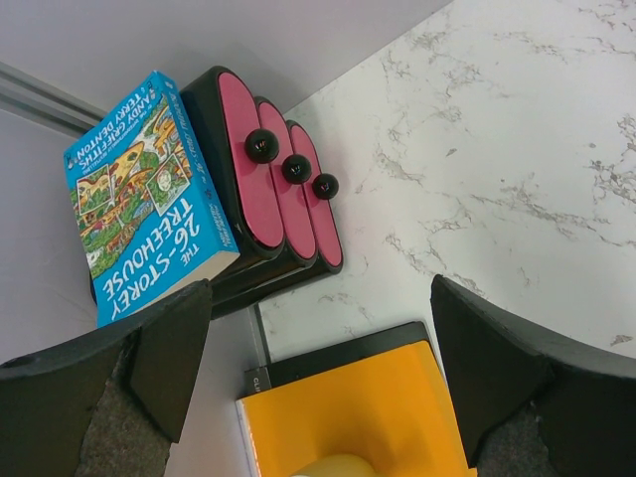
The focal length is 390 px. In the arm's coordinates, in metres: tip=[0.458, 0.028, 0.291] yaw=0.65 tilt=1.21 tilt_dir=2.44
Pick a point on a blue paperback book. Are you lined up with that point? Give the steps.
Blue paperback book: at (155, 234)
Spot straight below the gripper: (465, 323)
Offset right in the picture: about -0.183 m
Offset up in the picture: about 0.065 m
Picture right, in the arm's axes = (cos(yaw), sin(yaw)) = (cos(0.65), sin(0.65)) = (0.796, 0.605)
Picture up, in the arm's axes = (-sin(yaw), cos(yaw)) = (-0.605, 0.796)
Move = offset right * picture right + offset up * picture up = -0.183 * (0.796, 0.605) + 0.065 * (-0.605, 0.796) = (-0.185, -0.059) m
New position = tip + move = (0.458, 0.028) + (-0.185, -0.059) = (0.273, -0.031) m
Distance to move = sqrt((-0.185)^2 + (-0.059)^2) = 0.194 m
Lined up (within 0.02 m)? 0.194 >= 0.02, so no
